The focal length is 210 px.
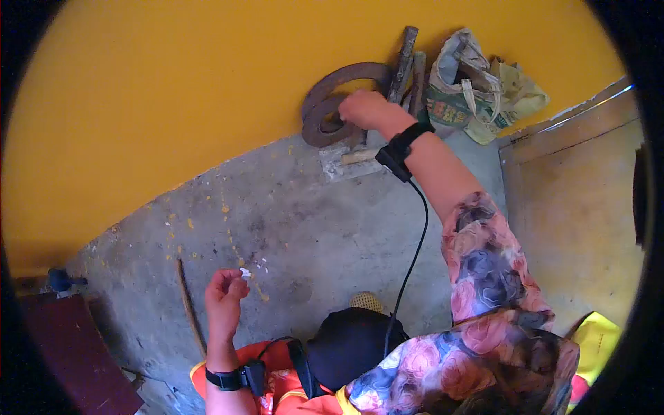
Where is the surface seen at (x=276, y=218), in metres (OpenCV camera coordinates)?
(-0.136, 0.057, 0.569)

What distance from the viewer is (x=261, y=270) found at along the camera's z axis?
54.7 cm

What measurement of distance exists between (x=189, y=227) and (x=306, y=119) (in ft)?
1.497

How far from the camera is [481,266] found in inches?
6.19

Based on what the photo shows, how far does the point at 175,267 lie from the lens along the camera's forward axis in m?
0.511

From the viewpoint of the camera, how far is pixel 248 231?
0.555 meters

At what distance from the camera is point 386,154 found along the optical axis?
34.3 cm

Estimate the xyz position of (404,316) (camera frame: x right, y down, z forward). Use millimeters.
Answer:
(258, 392, 588)

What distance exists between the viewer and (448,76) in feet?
1.321

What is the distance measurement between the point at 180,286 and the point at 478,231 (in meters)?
0.725

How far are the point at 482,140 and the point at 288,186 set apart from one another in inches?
29.43

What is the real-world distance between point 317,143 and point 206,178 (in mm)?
343

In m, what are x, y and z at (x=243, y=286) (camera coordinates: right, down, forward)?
(-0.141, 0.151, 0.320)

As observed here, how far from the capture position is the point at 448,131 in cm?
54.7

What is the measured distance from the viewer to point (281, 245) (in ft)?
1.839

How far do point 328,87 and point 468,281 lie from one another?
0.420 meters

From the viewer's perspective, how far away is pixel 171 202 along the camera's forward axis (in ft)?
1.754

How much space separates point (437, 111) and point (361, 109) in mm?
293
